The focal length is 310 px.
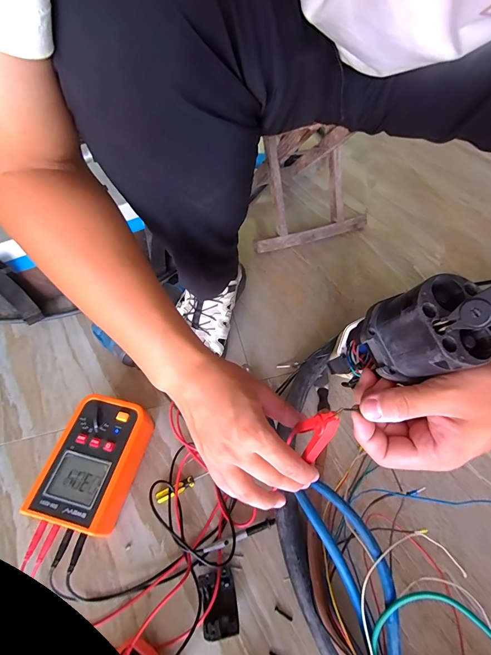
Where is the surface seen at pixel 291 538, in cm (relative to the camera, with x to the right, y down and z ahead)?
(5.7, 25.9, 38.4)

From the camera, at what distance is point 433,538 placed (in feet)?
1.341

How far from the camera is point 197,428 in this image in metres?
0.273

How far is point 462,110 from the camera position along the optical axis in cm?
29.6

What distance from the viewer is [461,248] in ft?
2.474

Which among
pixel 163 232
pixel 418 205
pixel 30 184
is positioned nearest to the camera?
pixel 30 184

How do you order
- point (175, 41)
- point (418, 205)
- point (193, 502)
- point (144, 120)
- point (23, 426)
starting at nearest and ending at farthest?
point (175, 41)
point (144, 120)
point (193, 502)
point (23, 426)
point (418, 205)

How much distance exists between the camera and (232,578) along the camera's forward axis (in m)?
0.389

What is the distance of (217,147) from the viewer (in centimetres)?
22.4

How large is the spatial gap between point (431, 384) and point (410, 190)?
82.7cm

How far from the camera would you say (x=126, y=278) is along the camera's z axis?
10.11 inches

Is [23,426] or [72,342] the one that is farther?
[72,342]

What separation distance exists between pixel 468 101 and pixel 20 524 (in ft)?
2.312

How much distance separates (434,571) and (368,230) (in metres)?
0.645

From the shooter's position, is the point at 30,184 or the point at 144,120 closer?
the point at 144,120

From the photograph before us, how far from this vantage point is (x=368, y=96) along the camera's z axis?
38.1 cm

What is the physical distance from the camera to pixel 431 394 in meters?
0.214

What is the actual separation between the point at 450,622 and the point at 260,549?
22.9cm

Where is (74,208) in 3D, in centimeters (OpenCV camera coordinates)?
(-12.9, -9.0, 23.5)

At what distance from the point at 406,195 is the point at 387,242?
0.224 metres

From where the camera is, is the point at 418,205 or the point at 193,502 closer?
the point at 193,502

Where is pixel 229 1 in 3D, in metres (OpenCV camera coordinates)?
(-0.008, -0.164, 0.158)

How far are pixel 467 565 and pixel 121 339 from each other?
1.616 feet
